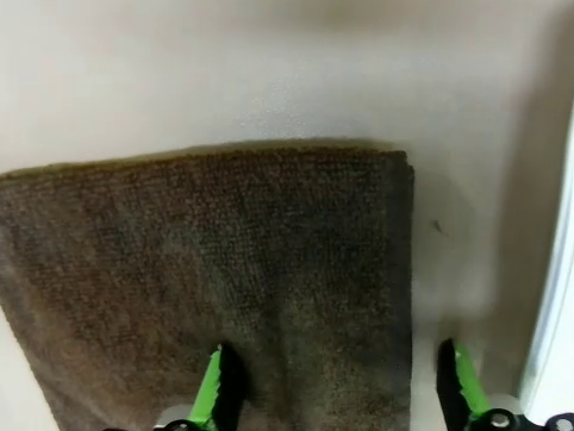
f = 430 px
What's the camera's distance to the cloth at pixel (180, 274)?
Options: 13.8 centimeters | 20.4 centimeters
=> 13.8 centimeters
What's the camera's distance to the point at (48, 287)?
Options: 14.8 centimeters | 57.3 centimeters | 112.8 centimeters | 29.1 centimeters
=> 14.8 centimeters
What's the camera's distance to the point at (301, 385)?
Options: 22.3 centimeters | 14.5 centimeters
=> 14.5 centimeters
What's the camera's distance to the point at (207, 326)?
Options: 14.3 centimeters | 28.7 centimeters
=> 14.3 centimeters
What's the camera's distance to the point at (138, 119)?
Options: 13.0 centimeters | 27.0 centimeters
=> 13.0 centimeters
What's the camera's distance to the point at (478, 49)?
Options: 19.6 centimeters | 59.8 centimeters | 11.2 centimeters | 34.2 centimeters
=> 11.2 centimeters
